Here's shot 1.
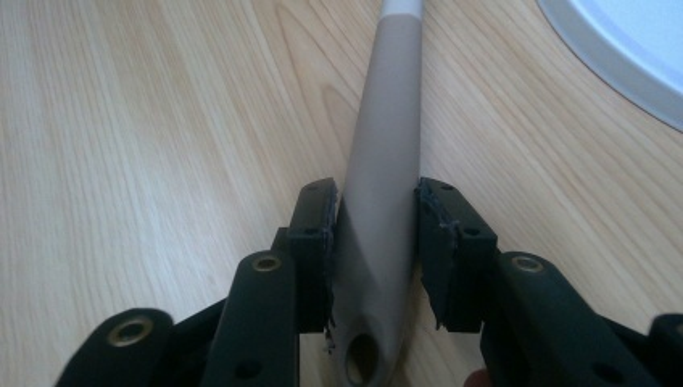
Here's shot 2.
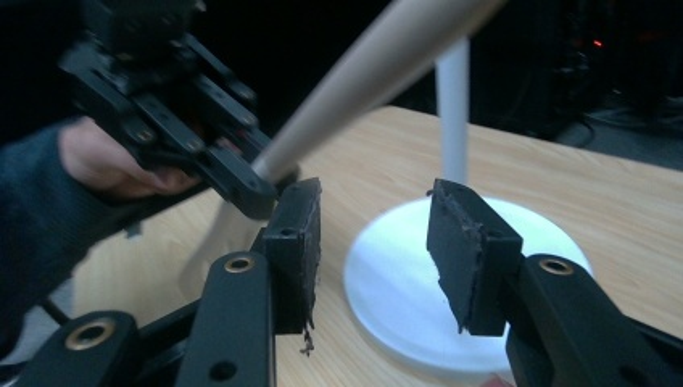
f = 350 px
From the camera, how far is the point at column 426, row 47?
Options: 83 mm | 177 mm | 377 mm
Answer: 83 mm
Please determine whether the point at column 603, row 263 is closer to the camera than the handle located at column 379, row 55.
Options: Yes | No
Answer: No
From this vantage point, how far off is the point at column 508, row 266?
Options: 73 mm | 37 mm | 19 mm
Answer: 73 mm
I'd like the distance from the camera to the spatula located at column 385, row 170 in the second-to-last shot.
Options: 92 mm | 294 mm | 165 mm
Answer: 92 mm
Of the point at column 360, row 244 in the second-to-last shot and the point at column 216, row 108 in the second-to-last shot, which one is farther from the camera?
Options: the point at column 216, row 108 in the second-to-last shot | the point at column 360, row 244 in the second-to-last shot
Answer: the point at column 216, row 108 in the second-to-last shot
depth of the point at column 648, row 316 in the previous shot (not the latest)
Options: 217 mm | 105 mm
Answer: 105 mm
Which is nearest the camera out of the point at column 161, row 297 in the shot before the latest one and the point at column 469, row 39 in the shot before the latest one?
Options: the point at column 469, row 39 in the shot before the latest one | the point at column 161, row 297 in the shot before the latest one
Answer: the point at column 161, row 297 in the shot before the latest one
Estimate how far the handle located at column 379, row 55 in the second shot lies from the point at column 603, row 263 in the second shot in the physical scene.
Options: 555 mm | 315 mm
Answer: 315 mm
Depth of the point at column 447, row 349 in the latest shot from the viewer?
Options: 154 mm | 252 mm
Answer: 252 mm
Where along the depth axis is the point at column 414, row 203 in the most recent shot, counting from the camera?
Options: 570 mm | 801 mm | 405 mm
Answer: 405 mm
